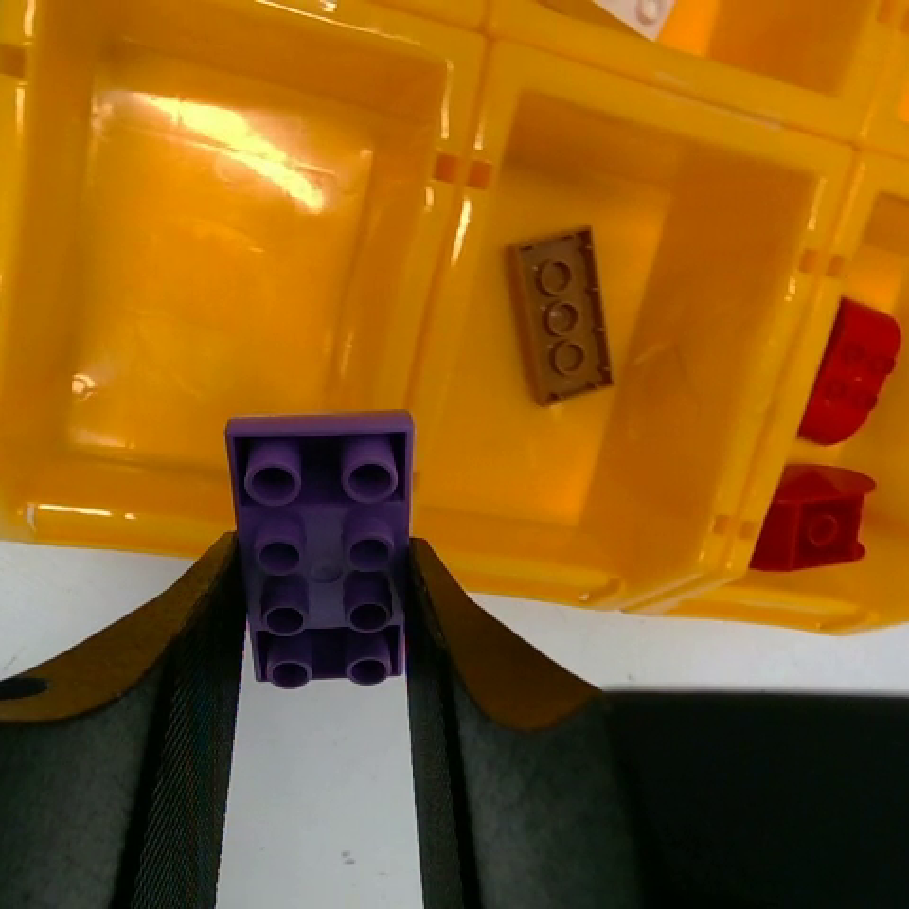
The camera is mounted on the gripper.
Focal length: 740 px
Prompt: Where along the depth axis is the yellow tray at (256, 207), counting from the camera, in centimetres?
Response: 26 cm

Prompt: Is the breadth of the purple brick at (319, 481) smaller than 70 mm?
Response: yes

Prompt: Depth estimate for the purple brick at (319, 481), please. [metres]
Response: 0.13 m

